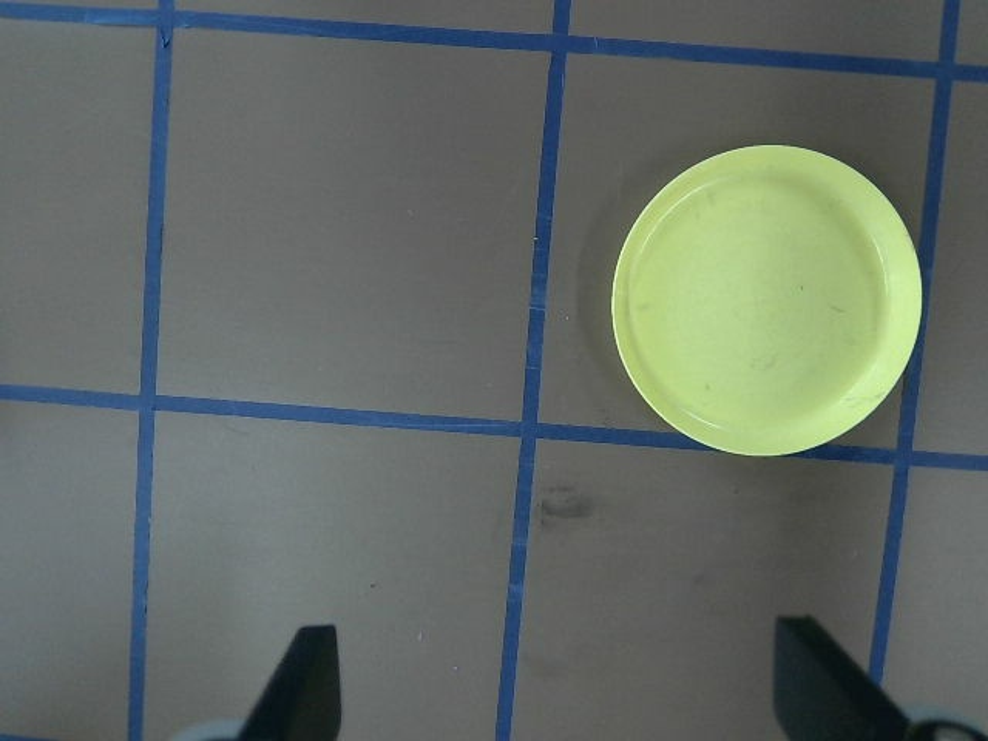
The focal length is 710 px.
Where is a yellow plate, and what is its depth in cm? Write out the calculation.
Pixel: (766, 300)
Opposite edges: (655, 411), (878, 189)
Size in pixels = √((878 - 655)² + (411 - 189)²) = 315 px
Actual size ≈ 18.7 cm
Distance = focal length · actual size / size in pixels = 710 · 18.7 / 315 = 42.1 cm
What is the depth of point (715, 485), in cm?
45.5
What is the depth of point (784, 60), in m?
0.433
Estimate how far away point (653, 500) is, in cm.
45.6
